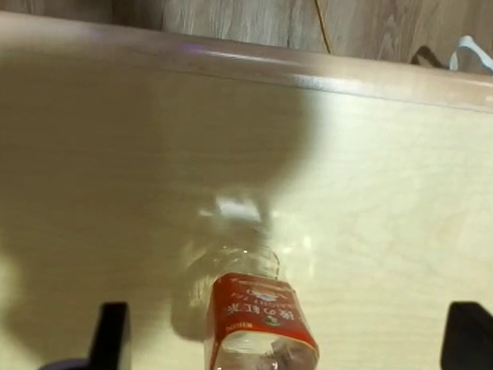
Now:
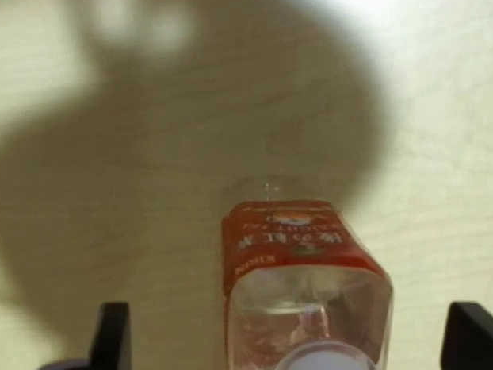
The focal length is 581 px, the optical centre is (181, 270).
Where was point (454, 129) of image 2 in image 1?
[383, 239]
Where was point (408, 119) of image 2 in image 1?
[353, 226]
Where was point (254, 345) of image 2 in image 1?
out of view
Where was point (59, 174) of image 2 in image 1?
[92, 215]
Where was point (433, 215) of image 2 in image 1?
[359, 296]
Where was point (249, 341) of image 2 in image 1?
out of view
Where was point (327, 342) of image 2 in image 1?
out of view
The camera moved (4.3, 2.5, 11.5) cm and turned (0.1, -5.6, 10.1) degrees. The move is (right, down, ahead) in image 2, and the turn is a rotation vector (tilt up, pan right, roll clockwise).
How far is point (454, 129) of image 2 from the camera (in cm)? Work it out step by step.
Same point in image 1: (383, 239)
Lens distortion: small
Without the rotation = (383, 239) rotated by (-0.1, 5.6, -10.1) degrees = (440, 197)
Disparity in y = 197 - 129 = 68 px
Pixels from centre = 197 - 270 = -73 px
Depth = (focal length * move down - pixels from centre * move ahead) / disparity = (581 * 2.5 - (-73) * 11.5) / 68 = (1452.5 - (-839.5)) / 68 = 2292 / 68 = 33.7 cm
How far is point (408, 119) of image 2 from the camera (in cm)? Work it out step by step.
Same point in image 1: (353, 226)
Lens distortion: small
Without the rotation = (353, 226) rotated by (-0.1, 5.6, -10.1) degrees = (406, 190)
Disparity in y = 190 - 119 = 71 px
Pixels from centre = 190 - 270 = -80 px
Depth = (focal length * move down - pixels from centre * move ahead) / disparity = (581 * 2.5 - (-80) * 11.5) / 71 = (1452.5 - (-920)) / 71 = 2372.5 / 71 = 33.4 cm
